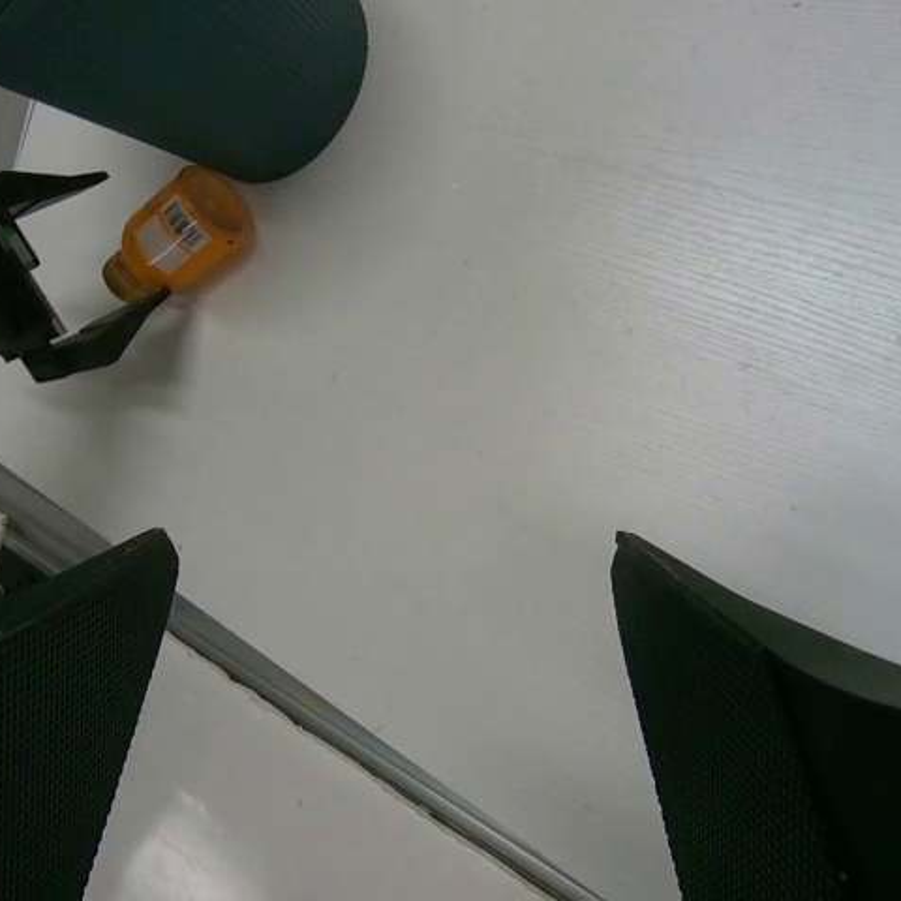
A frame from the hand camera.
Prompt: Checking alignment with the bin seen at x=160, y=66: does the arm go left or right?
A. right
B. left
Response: B

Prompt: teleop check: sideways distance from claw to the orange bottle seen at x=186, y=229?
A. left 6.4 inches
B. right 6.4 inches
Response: A

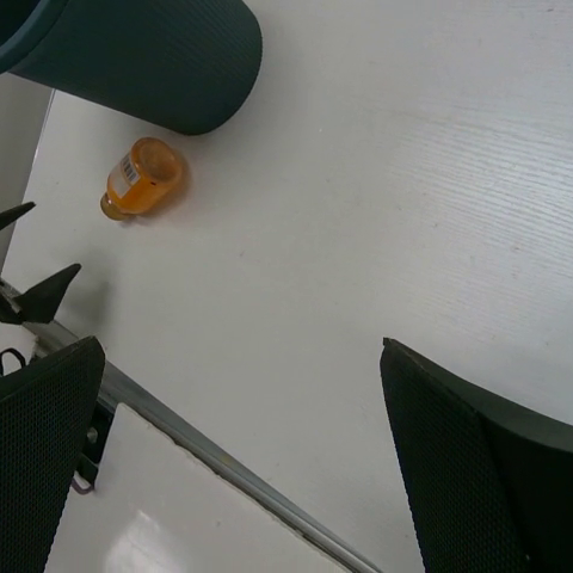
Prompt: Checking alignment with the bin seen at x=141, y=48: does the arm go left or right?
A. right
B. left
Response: B

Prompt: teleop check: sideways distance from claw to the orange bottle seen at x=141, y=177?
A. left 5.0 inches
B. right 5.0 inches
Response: A

